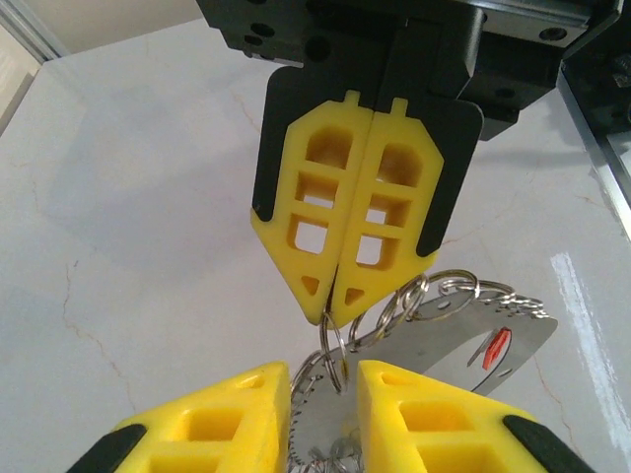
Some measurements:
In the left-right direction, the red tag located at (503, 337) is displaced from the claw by 6.6 centimeters right.
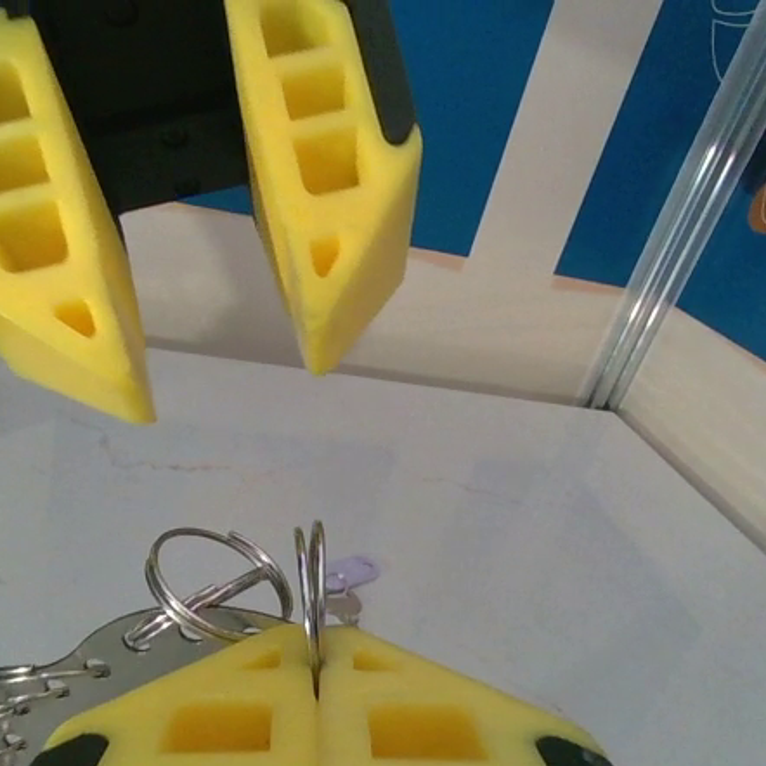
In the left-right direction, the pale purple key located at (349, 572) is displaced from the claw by 2.2 centimeters right.
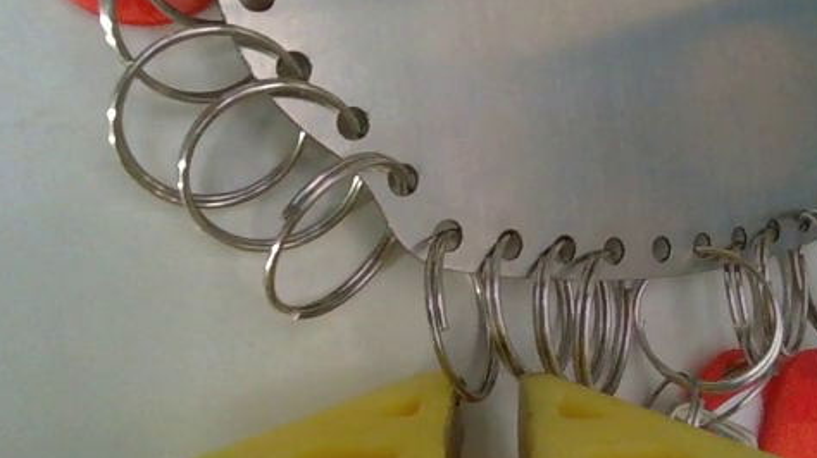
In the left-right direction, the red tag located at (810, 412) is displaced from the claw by 5.9 centimeters right.
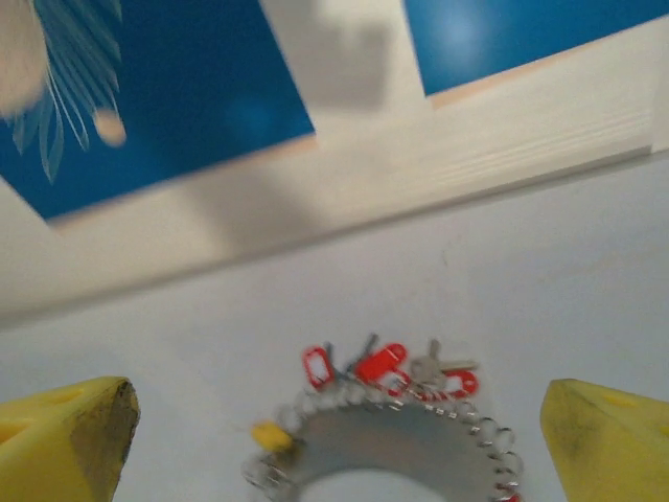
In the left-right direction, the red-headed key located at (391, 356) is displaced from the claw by 4.8 centimeters right.
